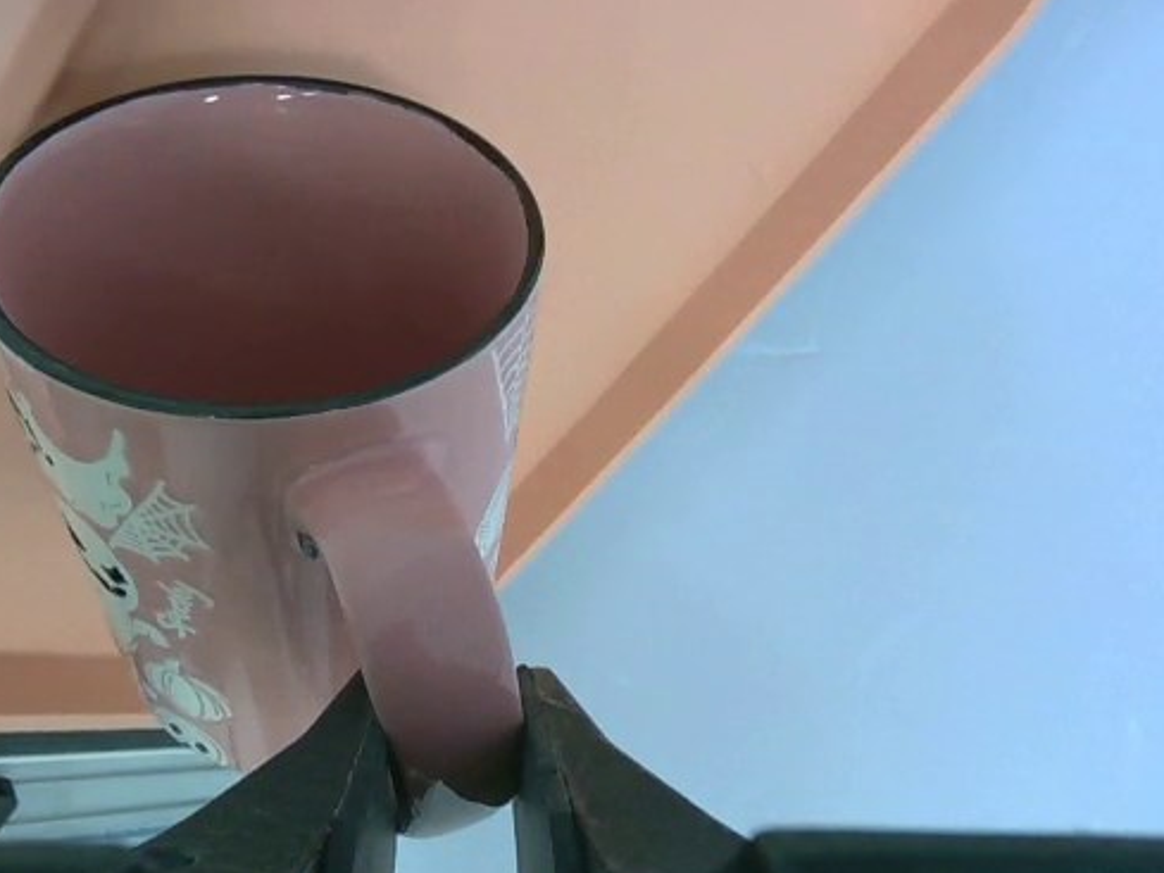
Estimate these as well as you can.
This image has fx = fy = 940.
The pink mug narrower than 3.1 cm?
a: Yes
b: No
b

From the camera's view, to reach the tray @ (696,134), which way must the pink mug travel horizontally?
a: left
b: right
b

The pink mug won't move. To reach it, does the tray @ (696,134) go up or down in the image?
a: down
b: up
a

